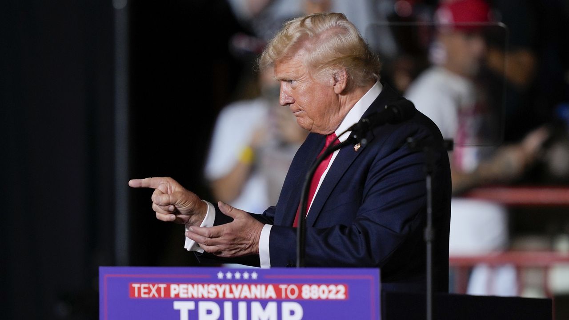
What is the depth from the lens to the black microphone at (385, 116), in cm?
1568.3
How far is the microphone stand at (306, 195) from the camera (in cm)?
1571.0
